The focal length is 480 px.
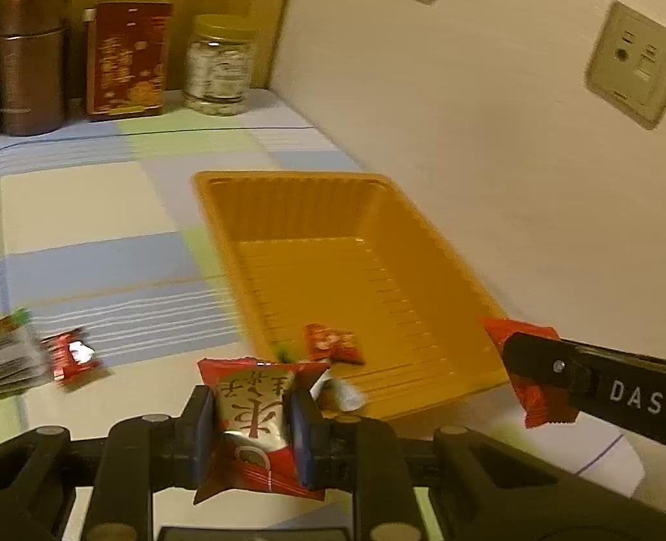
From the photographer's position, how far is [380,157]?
2.064 feet

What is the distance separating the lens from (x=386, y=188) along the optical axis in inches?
19.47

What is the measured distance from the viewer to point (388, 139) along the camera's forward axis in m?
0.61

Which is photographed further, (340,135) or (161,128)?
(340,135)

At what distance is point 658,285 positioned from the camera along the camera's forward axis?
36.5cm

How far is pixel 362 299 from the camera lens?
44.4 centimetres

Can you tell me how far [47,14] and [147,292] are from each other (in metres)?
0.38

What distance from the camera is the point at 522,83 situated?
44.2 cm

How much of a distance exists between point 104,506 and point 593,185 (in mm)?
458

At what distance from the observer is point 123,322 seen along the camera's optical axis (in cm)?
34.7

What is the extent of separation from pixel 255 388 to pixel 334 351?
22.5 centimetres

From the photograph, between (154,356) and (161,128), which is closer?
(154,356)

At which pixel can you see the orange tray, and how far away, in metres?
(437, 283), 0.430 metres

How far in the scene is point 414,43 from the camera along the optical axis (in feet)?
1.77

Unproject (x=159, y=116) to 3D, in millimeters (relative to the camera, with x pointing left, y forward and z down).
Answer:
(237, 624, -218)

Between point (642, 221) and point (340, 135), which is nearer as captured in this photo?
point (642, 221)

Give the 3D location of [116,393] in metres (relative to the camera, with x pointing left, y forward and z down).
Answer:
(0.144, 0.298, 0.084)
